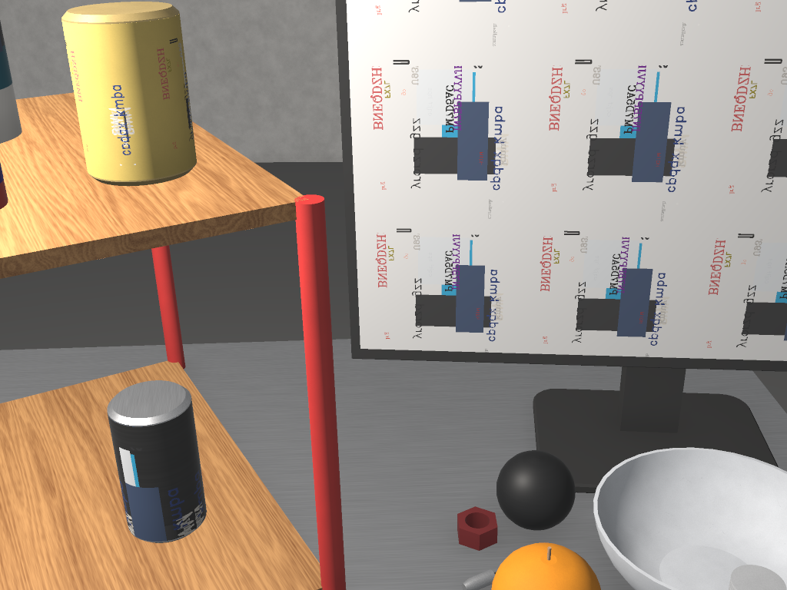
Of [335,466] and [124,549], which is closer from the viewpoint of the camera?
[335,466]

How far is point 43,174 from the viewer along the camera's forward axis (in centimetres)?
62.7

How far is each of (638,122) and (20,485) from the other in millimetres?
635

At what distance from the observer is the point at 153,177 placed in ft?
1.949

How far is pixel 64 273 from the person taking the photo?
2904 millimetres

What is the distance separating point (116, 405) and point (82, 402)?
0.863ft

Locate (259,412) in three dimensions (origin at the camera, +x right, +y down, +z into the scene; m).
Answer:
(-0.142, 0.124, 0.946)

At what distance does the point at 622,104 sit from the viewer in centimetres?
73.9

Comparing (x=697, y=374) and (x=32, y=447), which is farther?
(x=697, y=374)

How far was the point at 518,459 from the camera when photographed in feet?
2.468

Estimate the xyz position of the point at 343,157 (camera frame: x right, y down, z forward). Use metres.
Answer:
(-0.043, -0.120, 0.782)

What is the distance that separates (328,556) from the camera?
0.674 metres

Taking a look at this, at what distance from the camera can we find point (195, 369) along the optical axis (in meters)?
1.032

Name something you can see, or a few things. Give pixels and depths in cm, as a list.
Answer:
- nut (477, 528): 74.3 cm
- plug (479, 581): 69.8 cm

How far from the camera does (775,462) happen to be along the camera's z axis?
831 millimetres

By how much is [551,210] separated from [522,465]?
8.72 inches

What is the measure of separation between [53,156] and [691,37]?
0.503 m

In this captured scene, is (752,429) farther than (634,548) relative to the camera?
Yes
